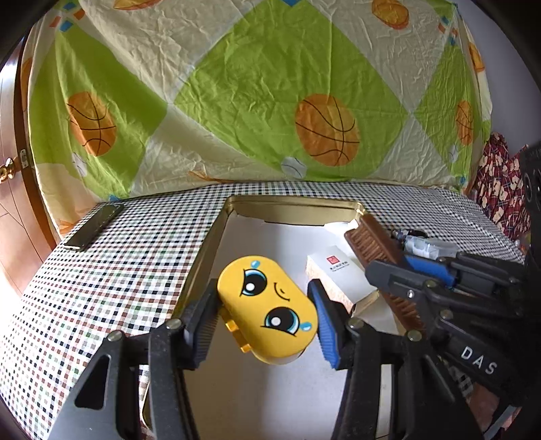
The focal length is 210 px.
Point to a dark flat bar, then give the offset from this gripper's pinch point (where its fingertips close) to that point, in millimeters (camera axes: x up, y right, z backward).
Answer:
[95, 227], offset (43, -331, -174)

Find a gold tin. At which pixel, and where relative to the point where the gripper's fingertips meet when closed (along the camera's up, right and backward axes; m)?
(216,237), offset (0.028, -0.057, -0.115)

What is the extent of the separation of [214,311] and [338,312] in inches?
2.35

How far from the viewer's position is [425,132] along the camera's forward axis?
15.12 inches

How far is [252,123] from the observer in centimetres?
35.7

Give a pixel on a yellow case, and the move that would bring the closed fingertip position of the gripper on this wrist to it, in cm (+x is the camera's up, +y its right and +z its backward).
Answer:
(267, 308), offset (-0.2, 0.2, 3.5)

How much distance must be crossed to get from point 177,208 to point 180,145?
132 mm

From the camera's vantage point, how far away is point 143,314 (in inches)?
6.98

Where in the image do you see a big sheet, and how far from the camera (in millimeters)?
(257,85), 310 millimeters

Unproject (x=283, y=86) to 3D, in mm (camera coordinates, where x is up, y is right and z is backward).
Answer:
(270, 35, -315)

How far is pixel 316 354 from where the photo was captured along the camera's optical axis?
145mm

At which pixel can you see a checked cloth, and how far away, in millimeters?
[112,278], 215 millimeters

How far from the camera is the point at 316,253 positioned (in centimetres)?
21.5

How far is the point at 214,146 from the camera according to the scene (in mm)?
386

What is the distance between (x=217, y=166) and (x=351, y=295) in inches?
14.34

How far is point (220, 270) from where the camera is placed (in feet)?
0.728

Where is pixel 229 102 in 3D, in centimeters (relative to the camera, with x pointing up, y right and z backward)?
(23.7, -6.4, -32.5)

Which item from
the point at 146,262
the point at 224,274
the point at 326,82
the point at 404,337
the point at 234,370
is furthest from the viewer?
the point at 326,82

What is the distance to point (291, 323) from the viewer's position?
0.089m

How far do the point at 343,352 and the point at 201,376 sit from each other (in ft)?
0.388

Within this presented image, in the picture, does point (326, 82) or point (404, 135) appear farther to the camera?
point (404, 135)

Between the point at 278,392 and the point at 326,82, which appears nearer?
the point at 278,392
